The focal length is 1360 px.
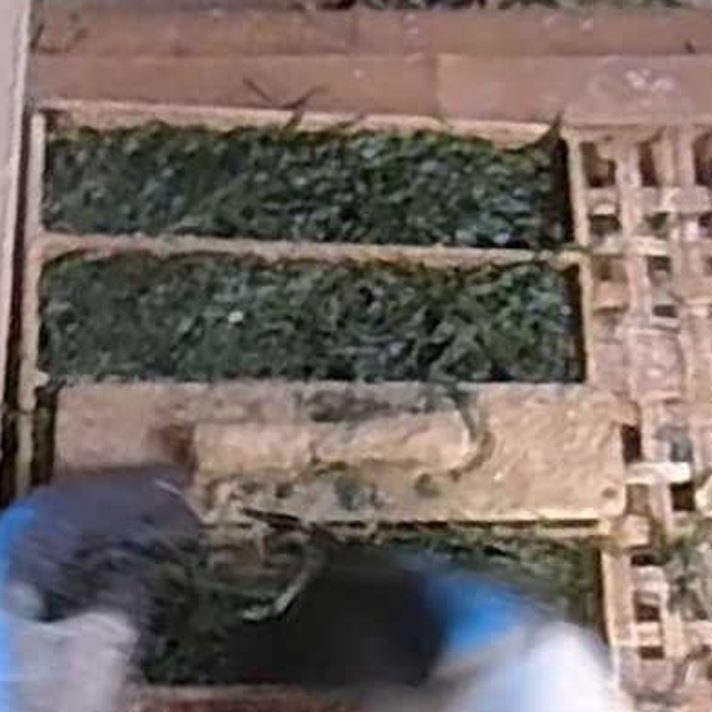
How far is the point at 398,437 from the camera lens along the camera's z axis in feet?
1.658

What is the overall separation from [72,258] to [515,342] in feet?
0.604

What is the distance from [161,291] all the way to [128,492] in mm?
107

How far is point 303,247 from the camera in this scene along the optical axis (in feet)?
1.863

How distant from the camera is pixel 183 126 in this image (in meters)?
0.584

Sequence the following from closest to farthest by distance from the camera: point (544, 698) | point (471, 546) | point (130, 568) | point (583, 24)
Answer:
point (544, 698)
point (130, 568)
point (471, 546)
point (583, 24)

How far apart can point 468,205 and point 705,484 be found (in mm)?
155

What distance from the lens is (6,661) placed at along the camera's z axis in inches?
15.67

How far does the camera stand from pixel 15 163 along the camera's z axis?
0.560 m

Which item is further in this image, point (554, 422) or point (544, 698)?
point (554, 422)

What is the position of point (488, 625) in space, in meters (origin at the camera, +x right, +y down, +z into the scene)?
(0.041, 0.084, 0.422)

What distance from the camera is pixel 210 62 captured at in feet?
2.019

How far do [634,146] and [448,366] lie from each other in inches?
5.72

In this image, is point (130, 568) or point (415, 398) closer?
point (130, 568)

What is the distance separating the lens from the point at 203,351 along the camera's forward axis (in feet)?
1.798

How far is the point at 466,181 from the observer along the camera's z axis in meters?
0.586

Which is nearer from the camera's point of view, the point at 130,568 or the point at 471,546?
the point at 130,568

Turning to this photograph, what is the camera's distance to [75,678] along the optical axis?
398 mm

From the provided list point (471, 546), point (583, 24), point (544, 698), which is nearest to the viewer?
point (544, 698)

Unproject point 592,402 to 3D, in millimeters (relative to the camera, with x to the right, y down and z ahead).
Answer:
(95, 19, 544)

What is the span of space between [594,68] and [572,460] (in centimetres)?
18.6

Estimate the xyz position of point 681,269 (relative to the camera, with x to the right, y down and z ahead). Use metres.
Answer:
(0.143, -0.038, 0.600)

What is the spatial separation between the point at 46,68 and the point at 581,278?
247mm
